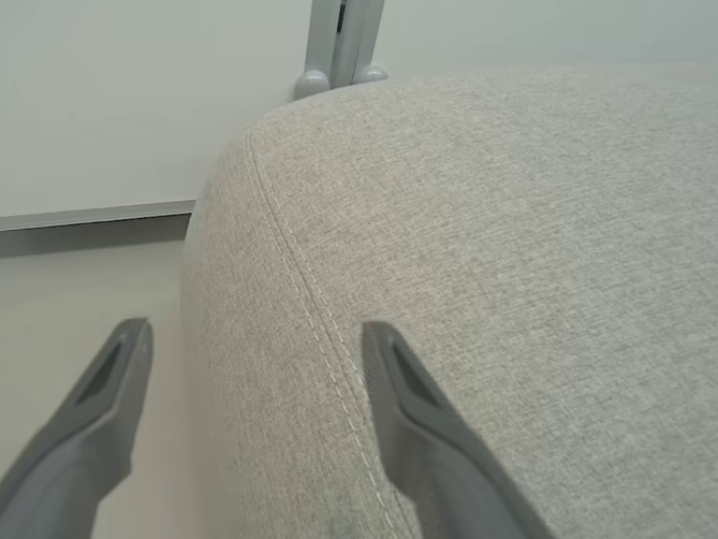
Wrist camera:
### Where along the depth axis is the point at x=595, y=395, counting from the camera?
Maybe 0.175 m.

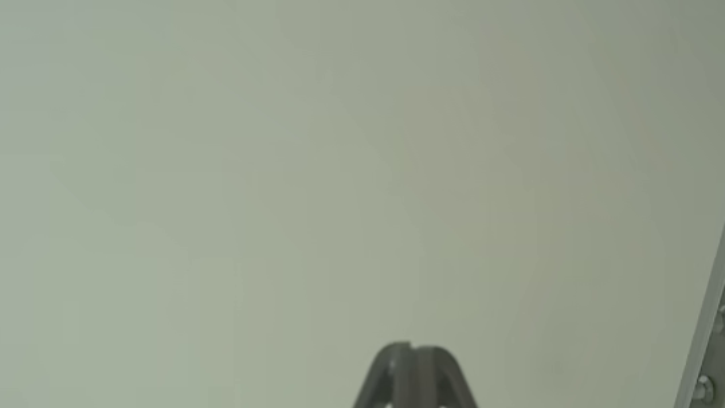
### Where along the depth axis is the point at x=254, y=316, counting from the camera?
Maybe 0.700 m.

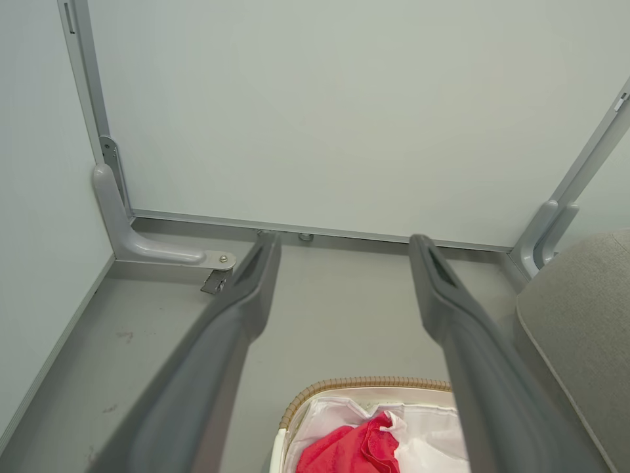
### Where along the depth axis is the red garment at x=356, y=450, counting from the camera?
Maybe 0.388 m.

